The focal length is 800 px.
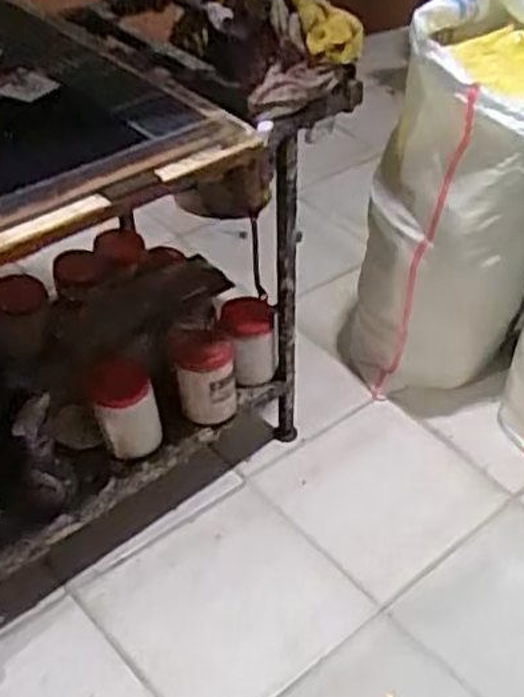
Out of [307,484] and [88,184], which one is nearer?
[88,184]

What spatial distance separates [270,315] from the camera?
64.68 inches

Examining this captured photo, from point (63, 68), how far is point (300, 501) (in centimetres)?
88.4

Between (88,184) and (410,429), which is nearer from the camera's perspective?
(88,184)

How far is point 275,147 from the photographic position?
4.303ft

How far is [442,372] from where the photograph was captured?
179.3 centimetres

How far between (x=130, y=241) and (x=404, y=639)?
3.282ft

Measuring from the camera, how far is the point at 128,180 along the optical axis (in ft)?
3.603

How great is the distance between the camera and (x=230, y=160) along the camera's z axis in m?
1.153

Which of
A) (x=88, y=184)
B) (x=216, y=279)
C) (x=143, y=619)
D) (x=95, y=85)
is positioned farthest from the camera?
(x=216, y=279)

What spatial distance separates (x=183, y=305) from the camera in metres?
1.605

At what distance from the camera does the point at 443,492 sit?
65.35 inches

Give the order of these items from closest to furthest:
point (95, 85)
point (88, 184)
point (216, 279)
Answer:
point (88, 184), point (95, 85), point (216, 279)

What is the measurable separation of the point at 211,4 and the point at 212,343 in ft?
1.918

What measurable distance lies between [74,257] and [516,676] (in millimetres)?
1203

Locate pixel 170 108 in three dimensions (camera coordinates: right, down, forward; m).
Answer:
(-0.125, -0.338, 1.233)

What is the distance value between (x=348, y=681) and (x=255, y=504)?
443 mm

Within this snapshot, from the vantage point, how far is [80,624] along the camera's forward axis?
1.423 m

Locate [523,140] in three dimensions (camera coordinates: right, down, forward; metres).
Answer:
(0.446, -0.352, 1.368)

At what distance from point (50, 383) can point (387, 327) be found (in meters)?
0.725

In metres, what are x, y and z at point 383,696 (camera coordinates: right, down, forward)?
(0.202, 0.587, 1.280)

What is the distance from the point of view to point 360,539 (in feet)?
5.196
